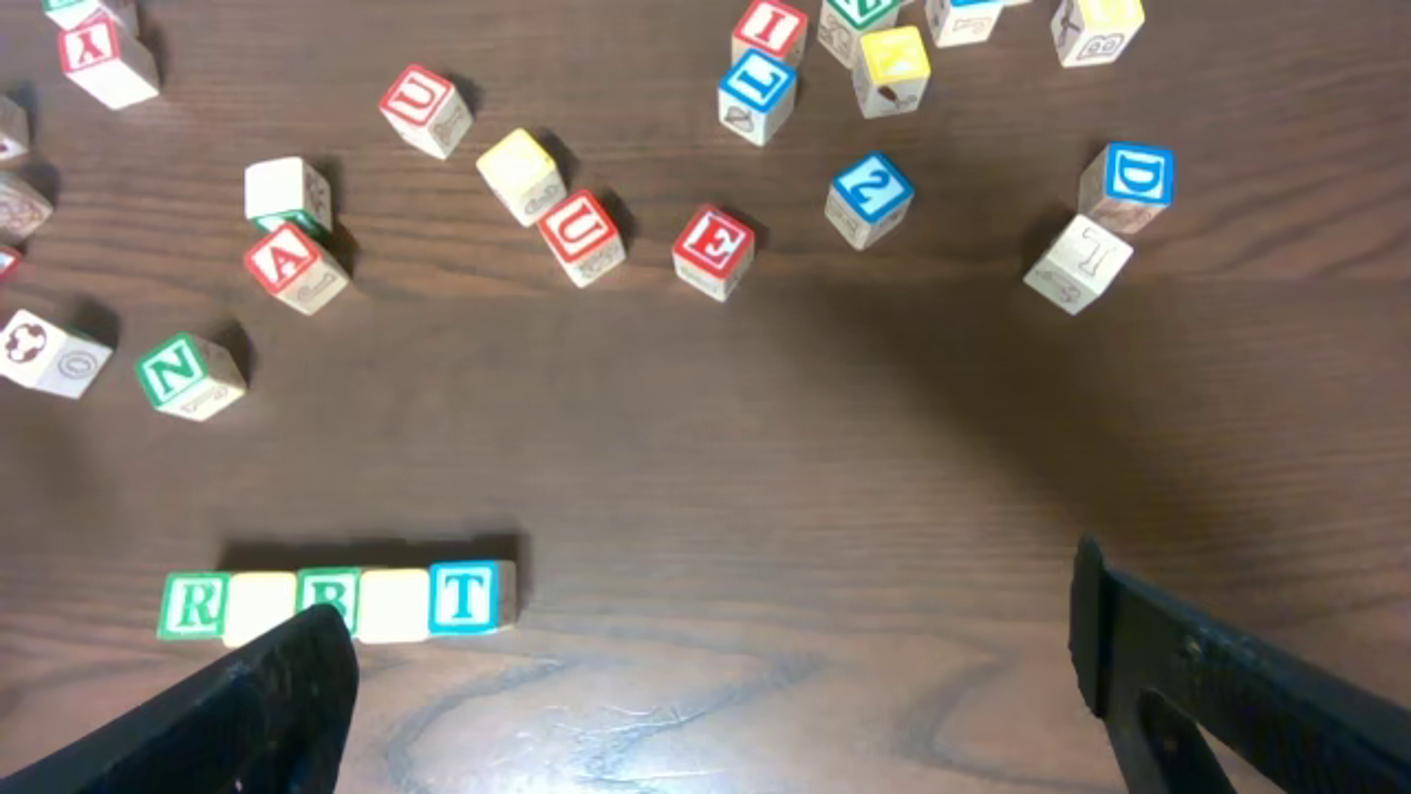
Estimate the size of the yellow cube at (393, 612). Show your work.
Actual size ≈ 3.1 cm
Edge pixels: (393, 570), (393, 642)
Size in the image = 642 - 570 = 72 px
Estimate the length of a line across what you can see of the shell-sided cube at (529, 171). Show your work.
Actual size ≈ 3.2 cm
Edge pixels: (499, 197), (548, 155)
Size in the image = √((548 - 499)² + (197 - 155)²) = 65 px
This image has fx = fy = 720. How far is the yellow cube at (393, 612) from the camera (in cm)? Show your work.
Depth = focal length · actual size / size in the image = 720 · 3.1 / 72 = 31.0 cm
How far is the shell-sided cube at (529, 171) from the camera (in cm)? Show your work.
Depth = focal length · actual size / size in the image = 720 · 3.2 / 65 = 35.4 cm
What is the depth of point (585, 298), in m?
0.371
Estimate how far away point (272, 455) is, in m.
0.358
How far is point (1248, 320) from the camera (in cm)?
35.3
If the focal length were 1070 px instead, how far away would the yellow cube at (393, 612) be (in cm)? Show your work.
Depth = focal length · actual size / size in the image = 1070 · 3.1 / 72 = 46.1 cm
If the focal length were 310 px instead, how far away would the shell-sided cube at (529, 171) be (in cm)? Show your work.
Depth = focal length · actual size / size in the image = 310 · 3.2 / 65 = 15.3 cm
